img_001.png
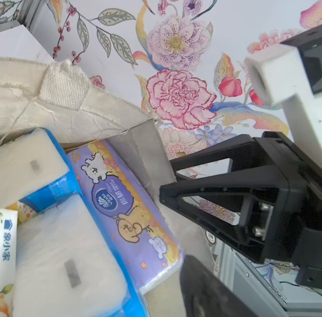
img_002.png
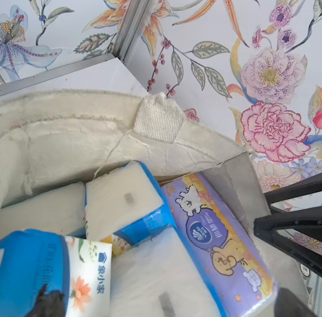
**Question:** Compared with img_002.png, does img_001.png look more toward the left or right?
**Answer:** Right.

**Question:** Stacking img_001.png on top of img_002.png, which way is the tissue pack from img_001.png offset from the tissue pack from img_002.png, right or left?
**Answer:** Left.

